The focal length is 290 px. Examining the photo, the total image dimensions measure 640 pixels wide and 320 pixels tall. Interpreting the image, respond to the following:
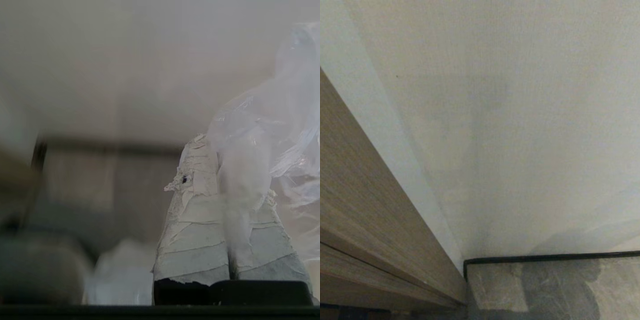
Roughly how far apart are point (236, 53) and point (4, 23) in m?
0.32

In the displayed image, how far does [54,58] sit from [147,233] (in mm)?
520

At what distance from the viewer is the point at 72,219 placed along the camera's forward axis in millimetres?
845

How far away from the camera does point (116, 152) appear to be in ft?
2.92

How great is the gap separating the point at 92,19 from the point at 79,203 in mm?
589

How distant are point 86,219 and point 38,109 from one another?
33.6 centimetres

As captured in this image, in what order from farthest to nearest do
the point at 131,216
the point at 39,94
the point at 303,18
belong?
the point at 131,216 > the point at 39,94 > the point at 303,18

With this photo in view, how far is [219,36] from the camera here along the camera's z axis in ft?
1.21

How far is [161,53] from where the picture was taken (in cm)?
42.1

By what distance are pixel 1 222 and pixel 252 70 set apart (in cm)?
80.3

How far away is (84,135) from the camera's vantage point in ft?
2.64

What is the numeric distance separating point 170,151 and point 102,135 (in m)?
0.21

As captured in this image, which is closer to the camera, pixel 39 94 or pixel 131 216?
pixel 39 94

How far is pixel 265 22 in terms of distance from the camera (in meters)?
0.34

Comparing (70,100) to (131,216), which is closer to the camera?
(70,100)

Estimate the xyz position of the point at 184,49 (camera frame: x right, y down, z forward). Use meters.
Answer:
(0.035, -0.156, 0.404)

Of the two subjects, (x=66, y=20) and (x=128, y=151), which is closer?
(x=66, y=20)

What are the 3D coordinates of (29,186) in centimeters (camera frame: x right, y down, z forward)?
(-35.5, 7.3, 82.7)

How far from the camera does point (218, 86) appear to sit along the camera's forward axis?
48.5 cm

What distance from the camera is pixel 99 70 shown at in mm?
487

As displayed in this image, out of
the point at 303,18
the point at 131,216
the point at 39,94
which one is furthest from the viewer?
the point at 131,216

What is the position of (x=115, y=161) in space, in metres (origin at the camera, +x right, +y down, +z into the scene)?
(-0.135, 0.003, 0.886)

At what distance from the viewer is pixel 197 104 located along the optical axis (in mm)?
561
